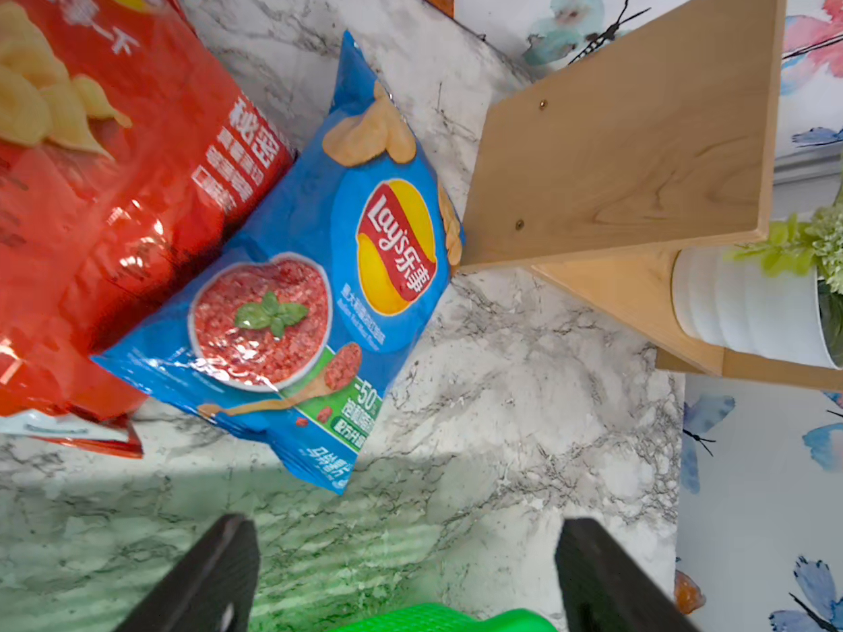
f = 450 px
Input: left or right: gripper position relative to the crinkled red snack bag at [38, 170] in the image?
[1] left [2] right
Output: [2] right
Input: Across the image, toward the blue chip bag at [275, 350], which way does the crinkled red snack bag at [38, 170] need to go? Left or right?
[1] right [2] left
Output: [1] right
Input: To put the blue chip bag at [275, 350] at the crinkled red snack bag at [38, 170], which way in the frame must it move? Select up or down.
[1] up [2] down
Output: [1] up
Input: Does a 0.048 metres forward stroke of the gripper leave the fingertips short of the crinkled red snack bag at [38, 170]?
[1] Yes [2] No
Output: [1] Yes
